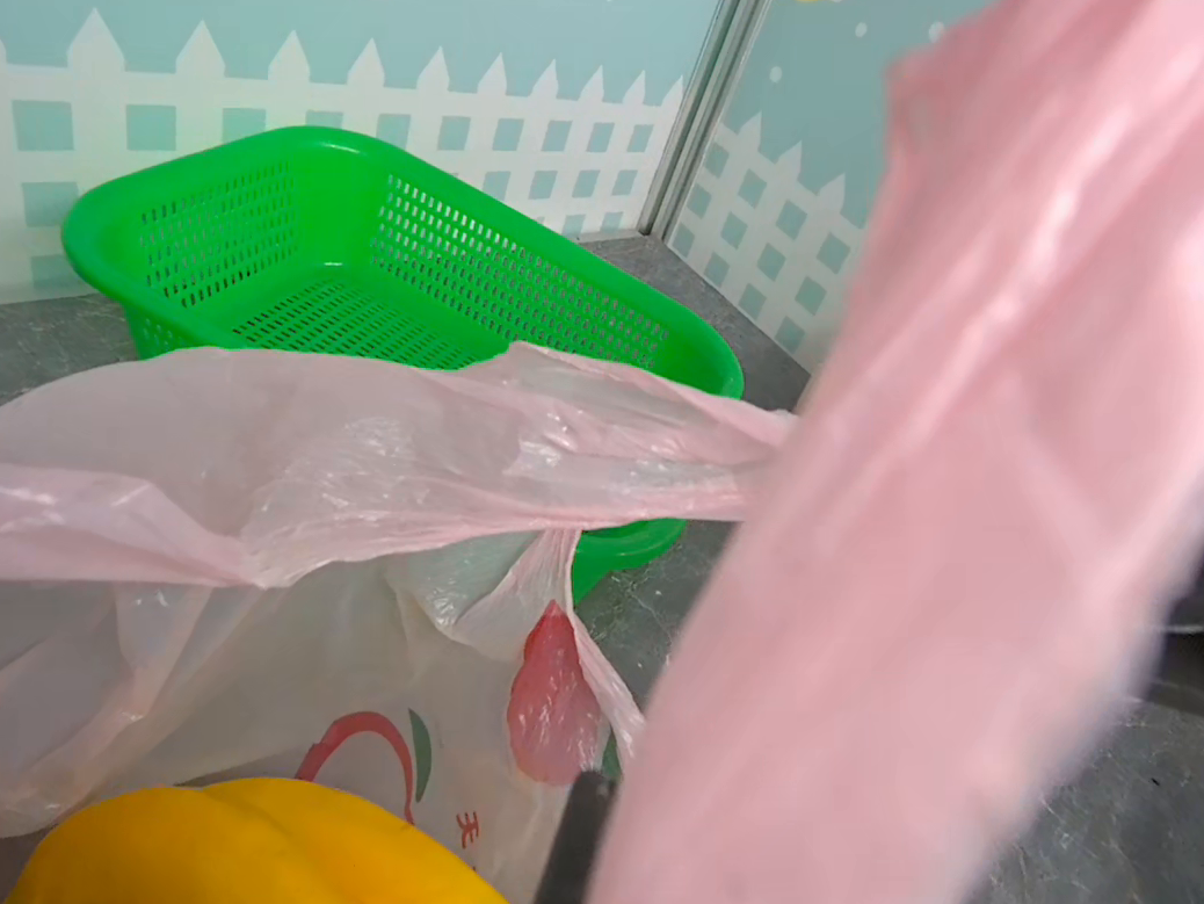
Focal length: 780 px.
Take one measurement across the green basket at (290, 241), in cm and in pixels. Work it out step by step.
Actual size ≈ 34.0 cm
Edges: (63, 230), (616, 268)
Size in the image = √((616 - 63)² + (268 - 230)²) = 554 px
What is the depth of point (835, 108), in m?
0.785
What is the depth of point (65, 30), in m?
0.463
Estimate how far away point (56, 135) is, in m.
0.491
